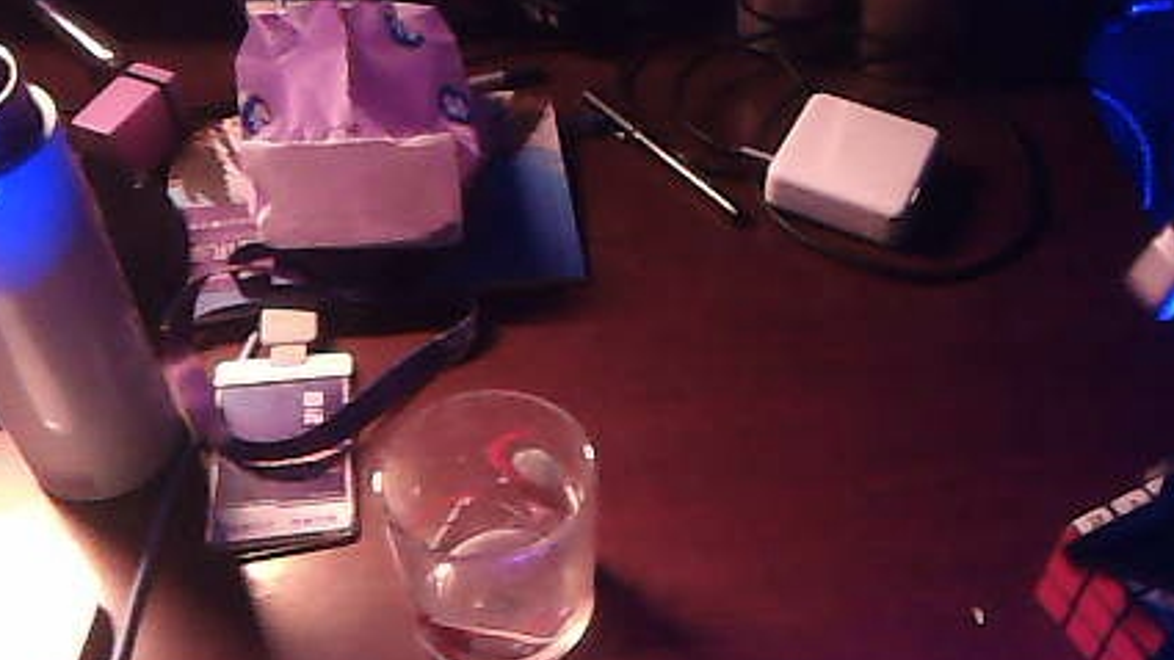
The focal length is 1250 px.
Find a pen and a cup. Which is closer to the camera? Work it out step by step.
Pen: pixel (631, 133), depth ~ 72.9 cm
Cup: pixel (484, 479), depth ~ 51.2 cm
Depths: 51.2 < 72.9
Answer: cup
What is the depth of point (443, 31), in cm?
67.6
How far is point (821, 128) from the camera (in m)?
0.70
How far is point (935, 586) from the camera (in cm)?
53.9
